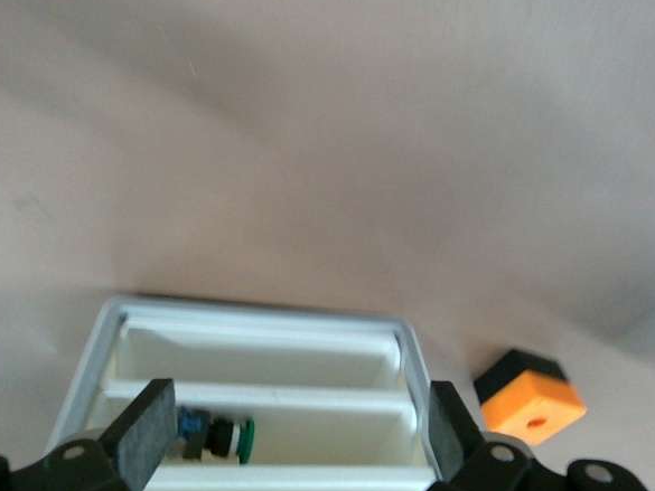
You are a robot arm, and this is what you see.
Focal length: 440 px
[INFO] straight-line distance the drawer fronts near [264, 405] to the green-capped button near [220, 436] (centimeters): 4
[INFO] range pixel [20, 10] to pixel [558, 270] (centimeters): 45
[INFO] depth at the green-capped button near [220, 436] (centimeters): 35
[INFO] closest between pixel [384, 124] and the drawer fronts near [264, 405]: pixel [384, 124]
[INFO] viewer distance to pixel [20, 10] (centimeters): 25
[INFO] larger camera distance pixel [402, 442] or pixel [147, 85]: pixel [402, 442]
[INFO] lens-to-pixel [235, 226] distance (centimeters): 35
